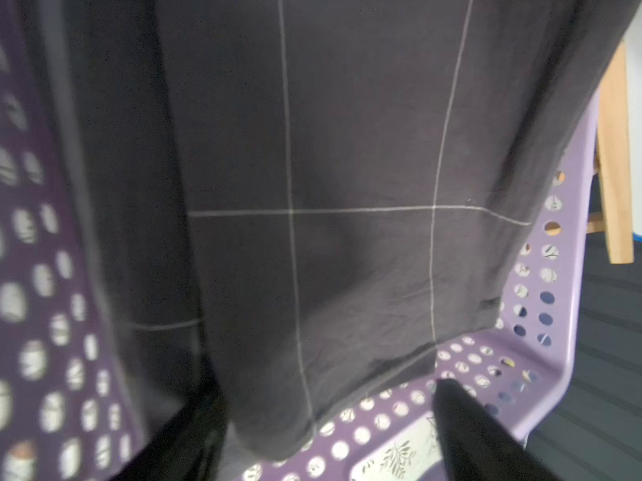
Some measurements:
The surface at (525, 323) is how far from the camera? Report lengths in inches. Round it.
7

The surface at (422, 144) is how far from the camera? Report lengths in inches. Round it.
4

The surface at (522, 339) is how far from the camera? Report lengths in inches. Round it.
7

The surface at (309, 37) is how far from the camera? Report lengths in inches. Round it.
3

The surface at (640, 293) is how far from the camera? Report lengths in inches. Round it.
15

